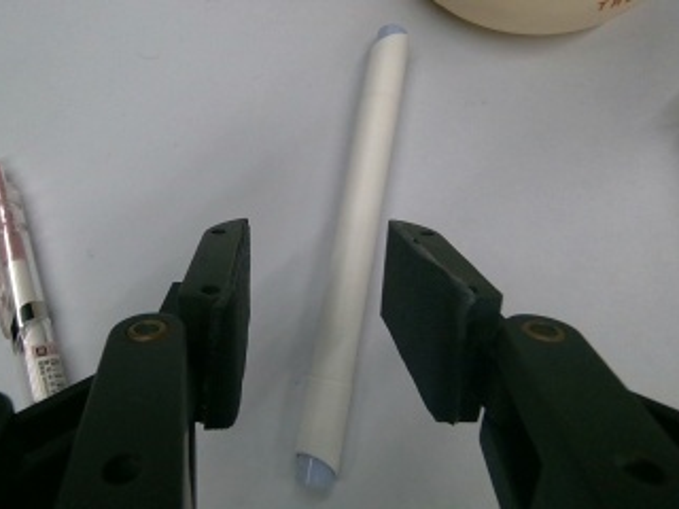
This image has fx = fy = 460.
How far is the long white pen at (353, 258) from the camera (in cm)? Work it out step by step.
Actual size ≈ 1.3 cm
Edge pixels: (332, 255), (372, 262)
Size in the image = √((372 − 332)² + (262 − 255)²) = 41 px
Distance = focal length × actual size ÷ size in the image = 460 × 1.3 ÷ 41 = 14.6 cm
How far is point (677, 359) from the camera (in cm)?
13.6
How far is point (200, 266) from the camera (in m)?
0.09
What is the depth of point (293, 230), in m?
0.15
